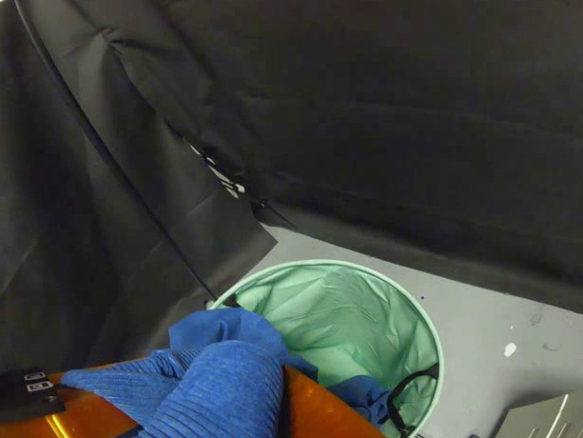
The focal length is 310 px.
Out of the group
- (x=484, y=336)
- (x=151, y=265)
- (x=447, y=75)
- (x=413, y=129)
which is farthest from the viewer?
(x=151, y=265)

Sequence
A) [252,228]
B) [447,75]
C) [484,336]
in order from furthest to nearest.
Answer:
[252,228] → [484,336] → [447,75]

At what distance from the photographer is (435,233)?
32.17 inches

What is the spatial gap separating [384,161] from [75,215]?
2.974 feet

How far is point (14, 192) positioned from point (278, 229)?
42.54 inches

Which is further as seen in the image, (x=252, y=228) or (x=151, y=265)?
(x=252, y=228)

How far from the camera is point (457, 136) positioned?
54.3 cm

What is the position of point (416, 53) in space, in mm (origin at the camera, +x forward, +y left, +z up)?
(442, -229, 336)

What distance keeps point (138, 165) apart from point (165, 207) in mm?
213

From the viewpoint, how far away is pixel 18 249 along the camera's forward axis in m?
0.66

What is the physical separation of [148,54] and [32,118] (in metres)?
0.43

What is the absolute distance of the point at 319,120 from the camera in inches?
28.65

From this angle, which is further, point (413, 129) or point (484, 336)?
point (484, 336)

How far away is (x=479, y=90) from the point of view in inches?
16.78

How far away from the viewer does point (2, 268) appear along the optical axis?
0.64 m

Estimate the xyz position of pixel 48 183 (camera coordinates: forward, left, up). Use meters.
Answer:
(0.677, 0.691, 0.137)

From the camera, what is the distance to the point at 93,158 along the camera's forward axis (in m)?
0.76

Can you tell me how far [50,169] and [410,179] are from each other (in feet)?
3.20

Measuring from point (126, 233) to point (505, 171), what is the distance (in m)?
1.11

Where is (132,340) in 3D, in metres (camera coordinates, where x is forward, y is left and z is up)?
(1.105, 0.686, -0.593)

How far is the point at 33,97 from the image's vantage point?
0.53m

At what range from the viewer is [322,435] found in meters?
0.08

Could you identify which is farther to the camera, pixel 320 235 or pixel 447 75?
pixel 320 235
